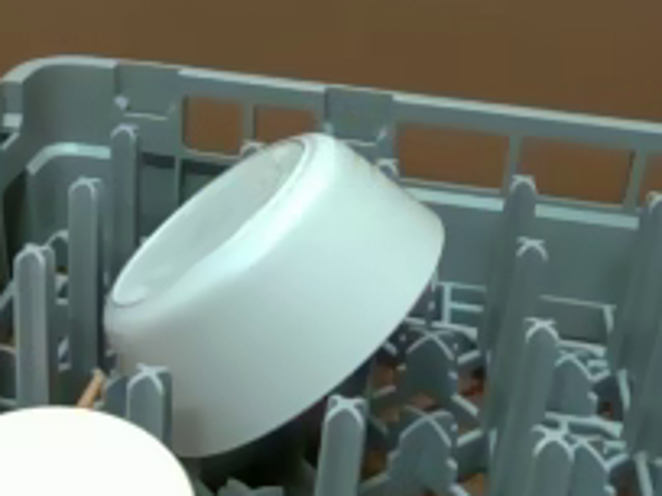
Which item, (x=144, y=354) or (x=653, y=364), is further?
(x=653, y=364)

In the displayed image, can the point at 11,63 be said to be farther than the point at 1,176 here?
Yes

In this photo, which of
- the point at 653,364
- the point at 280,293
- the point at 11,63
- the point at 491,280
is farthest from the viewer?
the point at 11,63

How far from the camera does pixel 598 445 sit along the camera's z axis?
400mm

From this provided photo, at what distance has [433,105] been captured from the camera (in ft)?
1.479

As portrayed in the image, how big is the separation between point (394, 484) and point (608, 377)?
11.7 cm

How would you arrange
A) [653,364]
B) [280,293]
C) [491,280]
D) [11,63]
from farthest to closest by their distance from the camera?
[11,63]
[491,280]
[653,364]
[280,293]

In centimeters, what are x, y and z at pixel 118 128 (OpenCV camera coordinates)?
(-9.8, -5.5, 47.4)

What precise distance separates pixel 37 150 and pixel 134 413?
0.206m

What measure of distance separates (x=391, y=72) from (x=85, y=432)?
417 millimetres

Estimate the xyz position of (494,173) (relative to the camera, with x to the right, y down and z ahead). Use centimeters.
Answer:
(7.7, -3.6, 50.7)

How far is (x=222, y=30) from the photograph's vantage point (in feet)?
1.947

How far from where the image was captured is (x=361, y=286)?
0.303 meters

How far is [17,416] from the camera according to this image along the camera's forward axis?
0.211 meters

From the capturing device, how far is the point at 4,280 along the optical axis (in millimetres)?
434

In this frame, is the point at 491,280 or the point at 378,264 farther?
the point at 491,280

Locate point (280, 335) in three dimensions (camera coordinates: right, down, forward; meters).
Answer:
(-0.015, 0.024, 0.298)

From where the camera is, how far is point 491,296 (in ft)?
1.511

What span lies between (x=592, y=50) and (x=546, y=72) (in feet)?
0.087

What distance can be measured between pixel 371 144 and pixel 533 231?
8.0cm

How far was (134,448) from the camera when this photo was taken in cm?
20.8

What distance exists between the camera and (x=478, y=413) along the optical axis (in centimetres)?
41.3

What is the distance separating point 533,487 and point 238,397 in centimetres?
8.5
